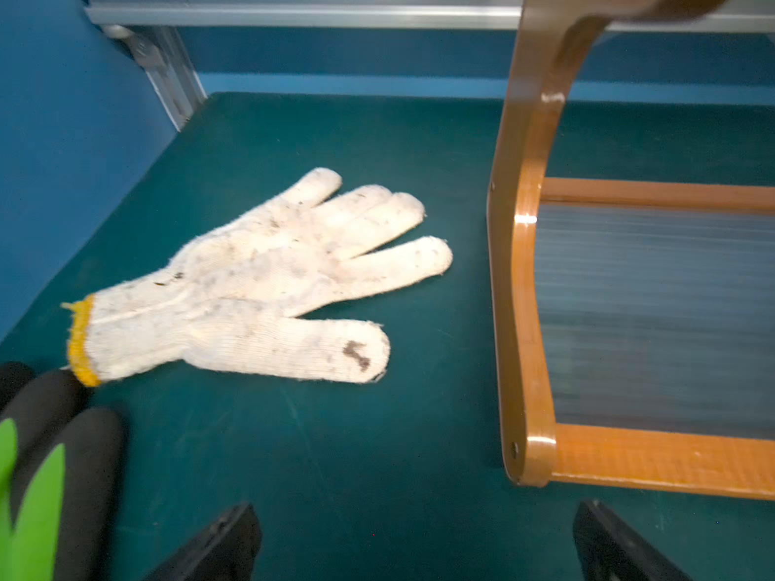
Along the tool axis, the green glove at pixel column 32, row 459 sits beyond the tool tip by 3.5 cm.
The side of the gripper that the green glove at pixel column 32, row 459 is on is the left.
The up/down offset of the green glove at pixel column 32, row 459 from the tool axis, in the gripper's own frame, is 2.1 cm down.
